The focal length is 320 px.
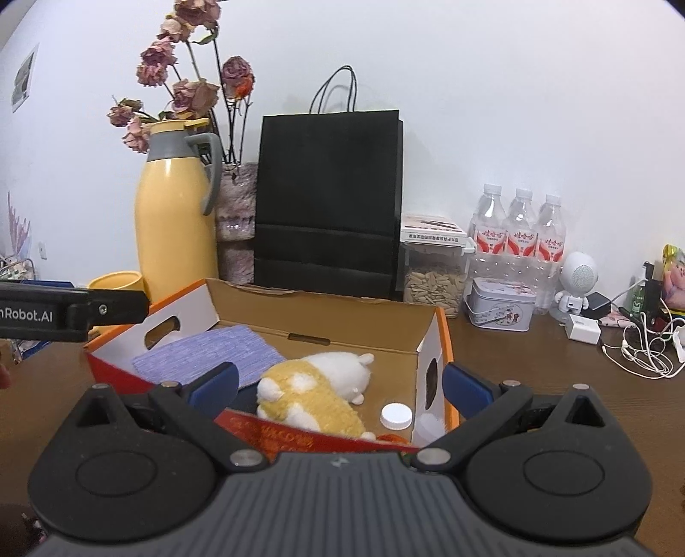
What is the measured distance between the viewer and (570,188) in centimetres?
48.4

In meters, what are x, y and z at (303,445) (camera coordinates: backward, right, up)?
(-0.188, -0.024, -0.102)

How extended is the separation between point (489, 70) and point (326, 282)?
51.6 centimetres

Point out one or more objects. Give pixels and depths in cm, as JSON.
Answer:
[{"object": "yellow-and-white plush toy", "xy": [318, 385], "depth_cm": 25.3}, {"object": "white bottle cap", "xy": [396, 416], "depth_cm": 28.0}]

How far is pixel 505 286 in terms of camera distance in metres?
0.481

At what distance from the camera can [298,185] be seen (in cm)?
52.3

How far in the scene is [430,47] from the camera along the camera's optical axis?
0.471 metres

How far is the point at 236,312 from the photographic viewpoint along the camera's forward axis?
44.4 centimetres

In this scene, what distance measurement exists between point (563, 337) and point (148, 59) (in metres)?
0.854

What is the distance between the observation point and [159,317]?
1.119ft

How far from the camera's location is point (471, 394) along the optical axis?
0.106 metres

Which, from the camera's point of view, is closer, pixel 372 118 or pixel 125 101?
pixel 372 118

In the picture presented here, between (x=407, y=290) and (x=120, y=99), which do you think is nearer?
(x=407, y=290)

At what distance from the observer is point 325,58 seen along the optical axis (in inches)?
20.84

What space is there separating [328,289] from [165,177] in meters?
0.332

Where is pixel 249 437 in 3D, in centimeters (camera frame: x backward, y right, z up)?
(-19.9, -6.4, -10.5)

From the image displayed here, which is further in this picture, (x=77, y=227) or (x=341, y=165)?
(x=77, y=227)

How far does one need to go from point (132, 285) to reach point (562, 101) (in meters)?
0.816
